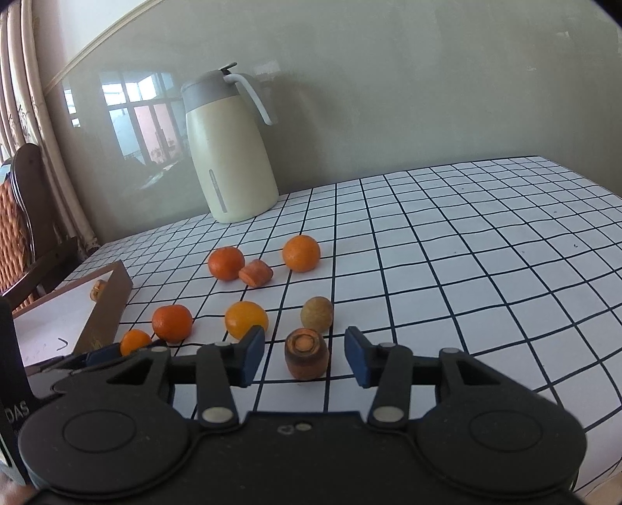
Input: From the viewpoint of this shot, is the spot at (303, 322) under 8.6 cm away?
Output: no
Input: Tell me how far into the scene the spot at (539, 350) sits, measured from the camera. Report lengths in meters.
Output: about 0.138 m
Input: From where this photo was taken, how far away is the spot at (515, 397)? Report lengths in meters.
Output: about 0.053 m
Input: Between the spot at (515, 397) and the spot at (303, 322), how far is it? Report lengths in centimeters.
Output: about 17.0 cm
